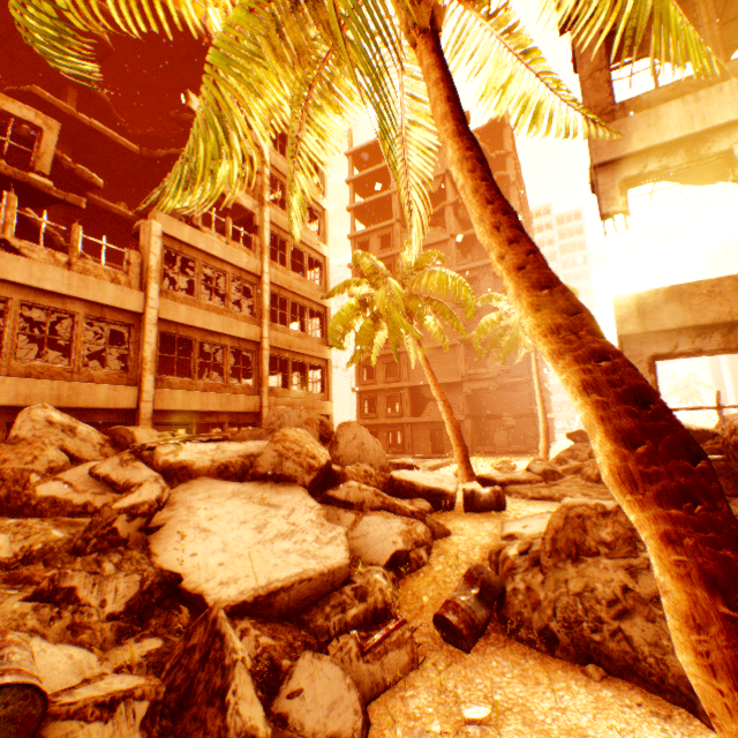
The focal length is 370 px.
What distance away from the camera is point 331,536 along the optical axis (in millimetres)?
5754

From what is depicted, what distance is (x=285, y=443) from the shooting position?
8.09 m

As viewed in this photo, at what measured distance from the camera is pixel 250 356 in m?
20.2

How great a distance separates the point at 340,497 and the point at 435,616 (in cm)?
315

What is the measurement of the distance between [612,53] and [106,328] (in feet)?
53.1

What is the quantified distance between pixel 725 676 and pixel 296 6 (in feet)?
16.5

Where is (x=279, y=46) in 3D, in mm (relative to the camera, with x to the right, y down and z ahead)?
(-809, -2919, 3342)

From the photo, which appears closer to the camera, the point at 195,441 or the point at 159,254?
the point at 195,441

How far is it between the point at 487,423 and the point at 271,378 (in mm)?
54481

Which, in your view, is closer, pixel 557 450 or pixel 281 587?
pixel 281 587

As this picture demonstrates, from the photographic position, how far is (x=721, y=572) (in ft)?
3.72

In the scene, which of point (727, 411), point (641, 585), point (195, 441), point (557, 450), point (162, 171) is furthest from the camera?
point (727, 411)

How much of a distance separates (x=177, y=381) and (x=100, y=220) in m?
10.4

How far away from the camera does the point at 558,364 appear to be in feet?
5.77

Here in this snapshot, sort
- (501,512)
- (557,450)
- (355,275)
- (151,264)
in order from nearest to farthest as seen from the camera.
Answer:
(501,512) → (151,264) → (557,450) → (355,275)

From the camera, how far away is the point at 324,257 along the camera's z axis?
21312 millimetres

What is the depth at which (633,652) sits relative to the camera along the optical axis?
11.9 feet

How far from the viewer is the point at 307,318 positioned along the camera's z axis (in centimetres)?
1923

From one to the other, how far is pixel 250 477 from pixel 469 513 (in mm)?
4823

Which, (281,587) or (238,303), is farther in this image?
(238,303)

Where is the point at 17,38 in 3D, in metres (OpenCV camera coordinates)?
(-14.27, -13.43, 15.00)

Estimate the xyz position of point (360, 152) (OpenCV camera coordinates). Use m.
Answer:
(-0.90, -22.49, 38.38)

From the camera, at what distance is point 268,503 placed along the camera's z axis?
6.79 metres
